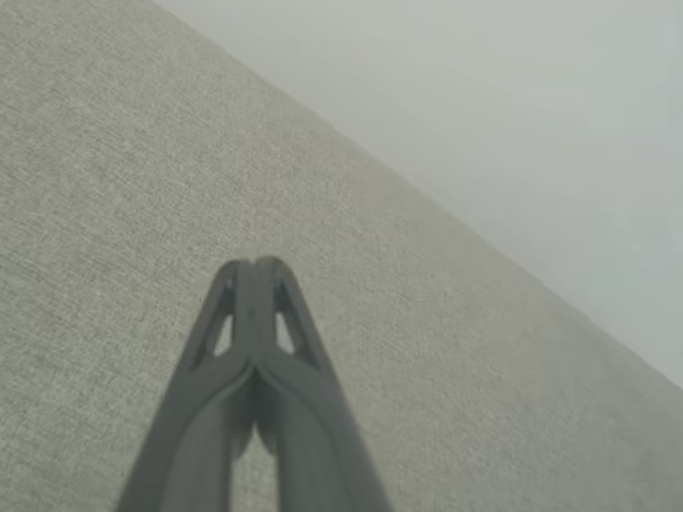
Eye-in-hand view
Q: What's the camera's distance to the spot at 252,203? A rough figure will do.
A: The camera is 31 cm from the spot at 252,203.
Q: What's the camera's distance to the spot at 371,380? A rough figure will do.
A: The camera is 28 cm from the spot at 371,380.
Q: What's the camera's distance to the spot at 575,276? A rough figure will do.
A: The camera is 84 cm from the spot at 575,276.
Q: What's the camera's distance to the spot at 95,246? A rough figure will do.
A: The camera is 22 cm from the spot at 95,246.
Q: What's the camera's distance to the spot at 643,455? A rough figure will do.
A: The camera is 43 cm from the spot at 643,455.
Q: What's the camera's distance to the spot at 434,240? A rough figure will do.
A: The camera is 43 cm from the spot at 434,240.
